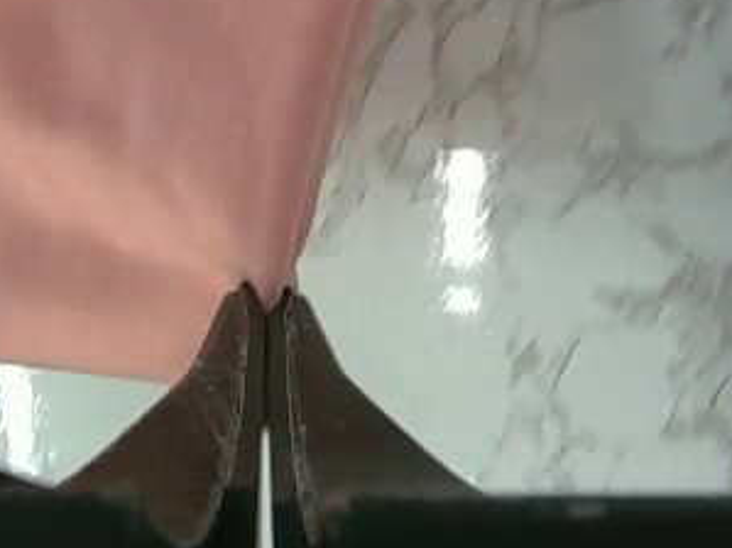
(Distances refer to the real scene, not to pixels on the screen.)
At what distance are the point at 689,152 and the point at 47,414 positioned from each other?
8.85 inches

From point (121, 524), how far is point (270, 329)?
0.089 m

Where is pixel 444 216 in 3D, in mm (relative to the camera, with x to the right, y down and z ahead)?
(18, -14, 227)

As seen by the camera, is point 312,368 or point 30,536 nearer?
point 30,536

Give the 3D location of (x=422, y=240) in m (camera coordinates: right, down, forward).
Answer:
(0.013, -0.008, 0.232)

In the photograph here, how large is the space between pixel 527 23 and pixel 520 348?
0.251 ft

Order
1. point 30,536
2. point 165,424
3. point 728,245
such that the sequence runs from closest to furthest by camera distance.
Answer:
point 30,536
point 165,424
point 728,245

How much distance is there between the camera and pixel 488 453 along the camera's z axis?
0.247 meters

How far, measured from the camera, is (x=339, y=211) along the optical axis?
0.239 metres

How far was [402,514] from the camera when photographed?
0.034 metres

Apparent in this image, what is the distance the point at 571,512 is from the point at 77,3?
0.601 ft

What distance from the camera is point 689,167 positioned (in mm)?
198

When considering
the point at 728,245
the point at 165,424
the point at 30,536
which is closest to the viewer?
the point at 30,536

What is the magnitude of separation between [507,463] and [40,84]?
0.472 ft

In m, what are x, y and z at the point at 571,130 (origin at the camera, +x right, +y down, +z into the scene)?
(0.043, -0.031, 0.206)

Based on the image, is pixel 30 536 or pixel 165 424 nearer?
pixel 30 536

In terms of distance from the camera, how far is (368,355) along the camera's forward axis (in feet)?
0.826

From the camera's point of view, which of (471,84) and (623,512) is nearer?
(623,512)

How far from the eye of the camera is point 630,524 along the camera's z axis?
3.5 centimetres

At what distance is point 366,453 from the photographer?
8.7 cm

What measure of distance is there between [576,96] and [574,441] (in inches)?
3.26

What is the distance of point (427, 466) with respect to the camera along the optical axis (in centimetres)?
8.5

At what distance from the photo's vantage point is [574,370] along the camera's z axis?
0.228 m
